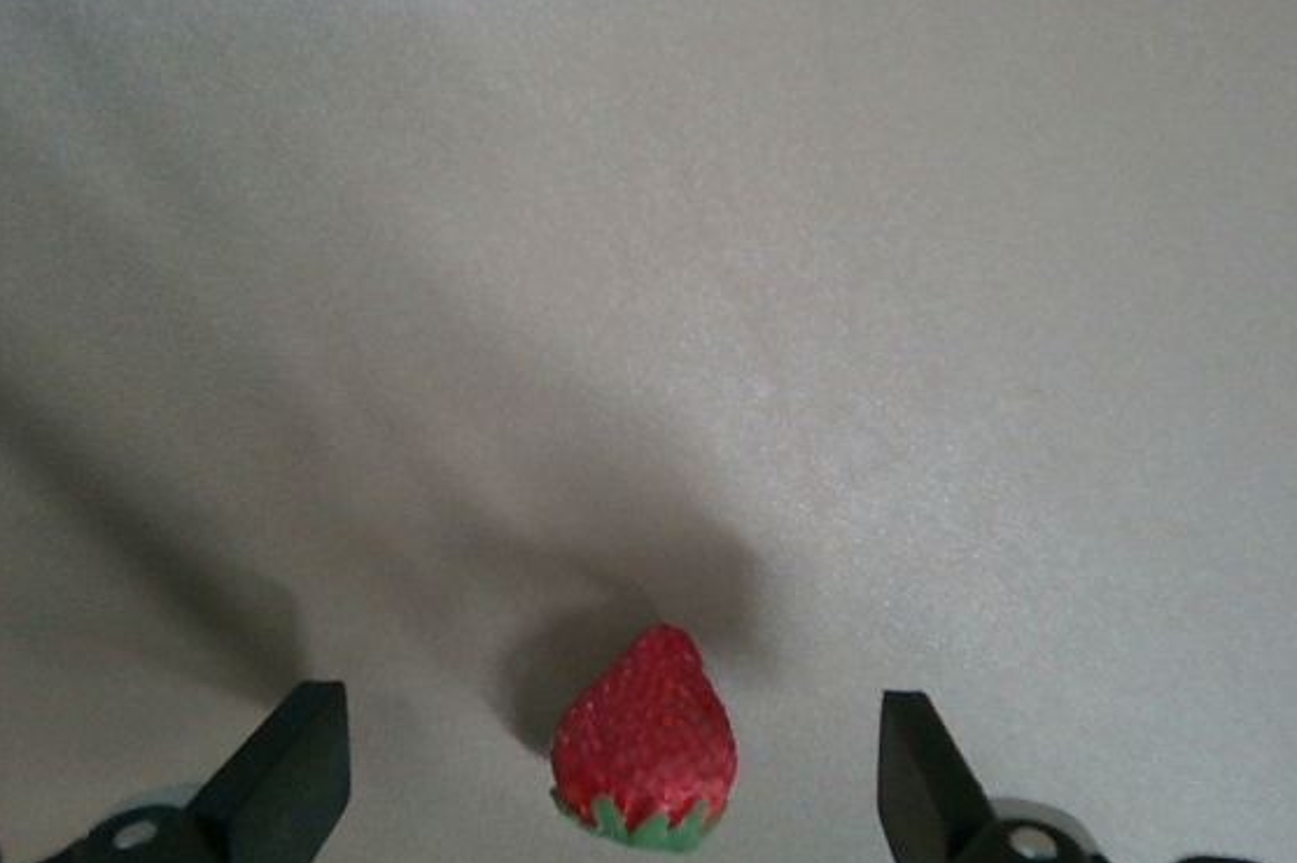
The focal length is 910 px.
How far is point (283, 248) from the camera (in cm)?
14.6
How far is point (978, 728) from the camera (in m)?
0.183
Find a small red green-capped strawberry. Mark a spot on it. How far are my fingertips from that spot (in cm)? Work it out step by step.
Where the fingertips would meet: pixel (615, 741), depth ≈ 16.4 cm
Small red green-capped strawberry: pixel (645, 742), depth ≈ 14.2 cm
Forward = object depth − fingertip depth = 14.2 − 16.4 = -2.2 cm
Right of the fingertips ≈ 0.6 cm
Down from the fingertips ≈ -0.8 cm
Total distance = √(forward² + right² + down²) = √((-2.2)² + 0.6² + (-0.8)²) = 2.4 cm
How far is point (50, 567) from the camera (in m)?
0.148
